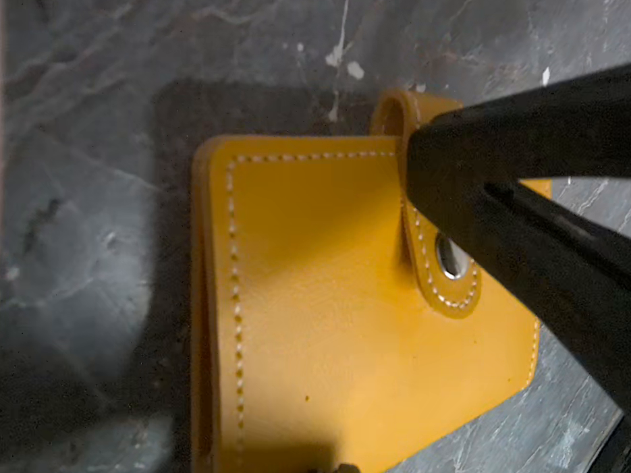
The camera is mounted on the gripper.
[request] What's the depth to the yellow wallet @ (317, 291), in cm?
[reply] The depth is 8.2 cm.
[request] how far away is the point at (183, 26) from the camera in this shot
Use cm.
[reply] The point at (183, 26) sits about 7.0 cm away.
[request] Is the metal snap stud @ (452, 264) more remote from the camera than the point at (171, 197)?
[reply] Yes.
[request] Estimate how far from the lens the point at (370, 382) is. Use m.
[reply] The point at (370, 382) sits about 0.093 m away.
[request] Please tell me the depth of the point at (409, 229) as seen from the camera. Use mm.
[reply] The depth is 92 mm.
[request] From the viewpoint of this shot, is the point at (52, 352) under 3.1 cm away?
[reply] No.
